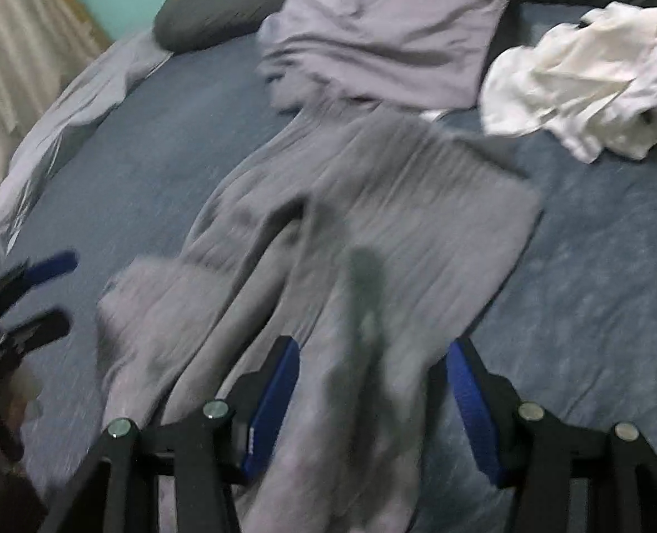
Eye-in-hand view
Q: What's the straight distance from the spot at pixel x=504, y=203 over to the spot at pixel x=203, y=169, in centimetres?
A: about 39.9 centimetres
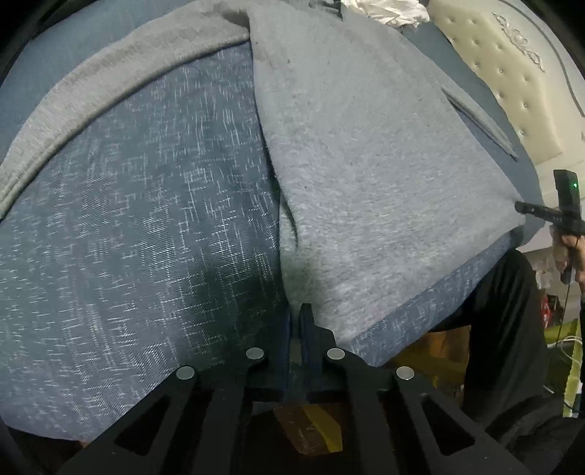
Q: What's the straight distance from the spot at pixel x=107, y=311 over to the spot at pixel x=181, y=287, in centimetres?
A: about 6.8 centimetres
